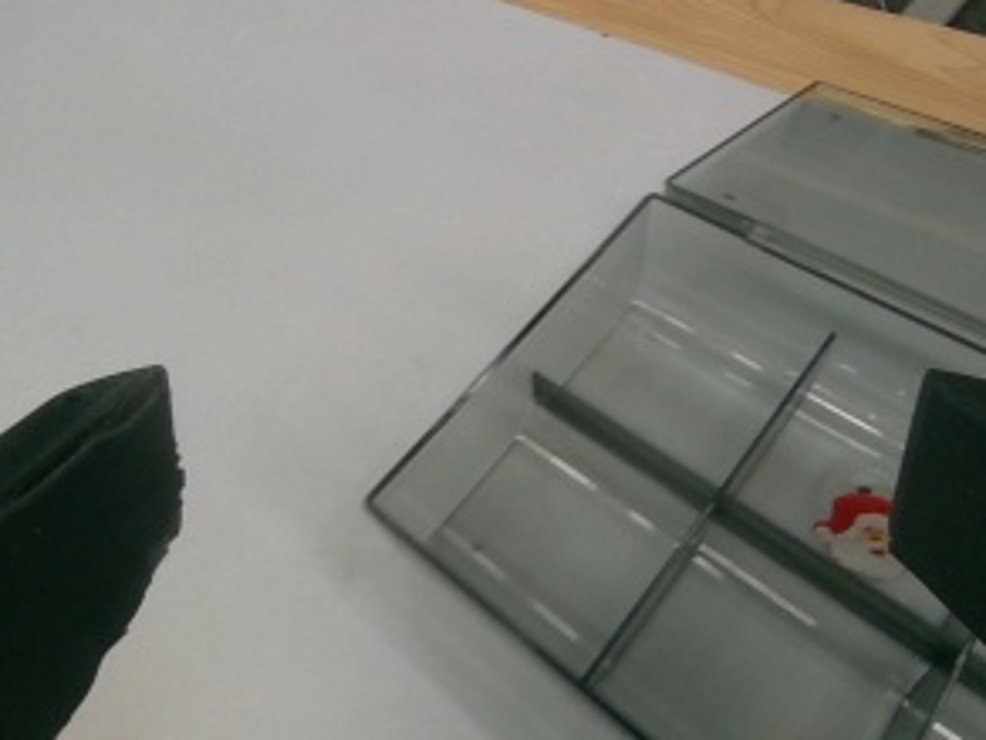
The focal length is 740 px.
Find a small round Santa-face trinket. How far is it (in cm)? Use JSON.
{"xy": [855, 532], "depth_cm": 19.2}
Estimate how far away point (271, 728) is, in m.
0.193
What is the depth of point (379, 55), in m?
0.346
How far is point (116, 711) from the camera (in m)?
0.201
